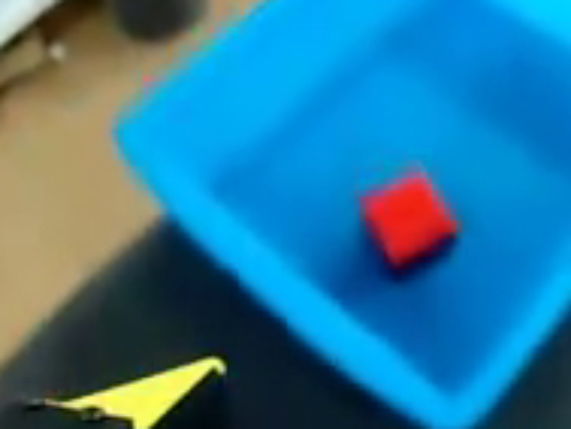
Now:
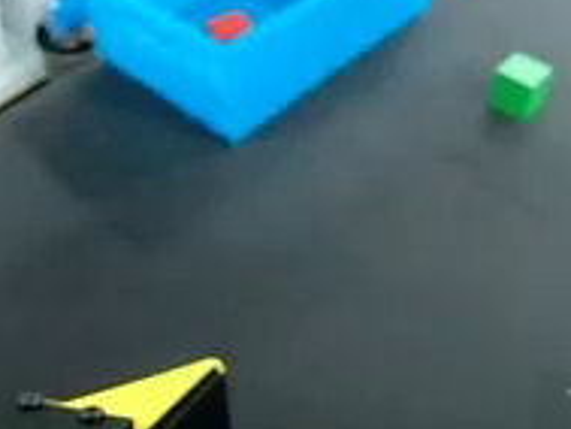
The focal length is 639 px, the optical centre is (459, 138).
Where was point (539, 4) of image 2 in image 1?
out of view
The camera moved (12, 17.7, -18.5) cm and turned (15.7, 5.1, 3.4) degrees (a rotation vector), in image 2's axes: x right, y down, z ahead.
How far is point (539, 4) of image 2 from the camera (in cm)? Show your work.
Same point in image 1: out of view, so can't triangulate
Estimated depth ≈ 56.9 cm
